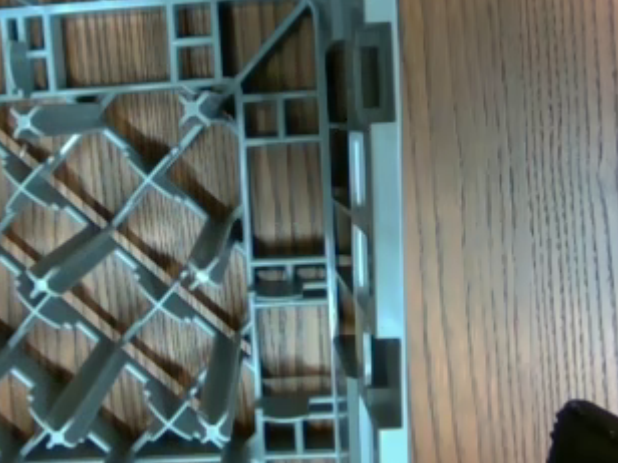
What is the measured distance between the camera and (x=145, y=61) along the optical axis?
11.07 inches

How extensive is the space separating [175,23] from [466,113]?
0.135 meters

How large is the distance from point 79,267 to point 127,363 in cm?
5.1

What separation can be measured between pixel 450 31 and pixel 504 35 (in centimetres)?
2.4

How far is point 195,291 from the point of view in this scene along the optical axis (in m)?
0.303

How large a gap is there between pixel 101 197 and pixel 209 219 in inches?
2.02

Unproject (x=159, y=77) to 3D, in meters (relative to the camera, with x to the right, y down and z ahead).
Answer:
(-0.067, -0.069, 0.283)

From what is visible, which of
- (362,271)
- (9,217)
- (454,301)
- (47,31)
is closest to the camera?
(362,271)

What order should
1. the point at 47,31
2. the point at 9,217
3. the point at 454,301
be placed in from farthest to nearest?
the point at 454,301 → the point at 9,217 → the point at 47,31

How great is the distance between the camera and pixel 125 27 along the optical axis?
0.910ft

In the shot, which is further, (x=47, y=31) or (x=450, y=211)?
(x=450, y=211)

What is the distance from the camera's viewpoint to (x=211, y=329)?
1.001ft

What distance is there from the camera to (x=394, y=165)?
0.654 ft

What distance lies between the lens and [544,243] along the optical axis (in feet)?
1.023

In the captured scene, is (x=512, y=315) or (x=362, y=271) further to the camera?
(x=512, y=315)

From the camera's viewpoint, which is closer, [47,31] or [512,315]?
[47,31]

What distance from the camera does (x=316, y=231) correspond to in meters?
0.300

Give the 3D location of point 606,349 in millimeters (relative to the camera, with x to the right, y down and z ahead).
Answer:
(138, 55, 323)

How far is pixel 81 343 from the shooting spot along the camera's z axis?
30.3 cm

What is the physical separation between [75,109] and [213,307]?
0.110 m

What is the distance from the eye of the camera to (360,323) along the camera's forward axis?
8.89 inches

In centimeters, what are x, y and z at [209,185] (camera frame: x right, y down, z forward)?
(-4.6, -2.1, 29.4)

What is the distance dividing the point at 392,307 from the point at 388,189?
3.7 centimetres
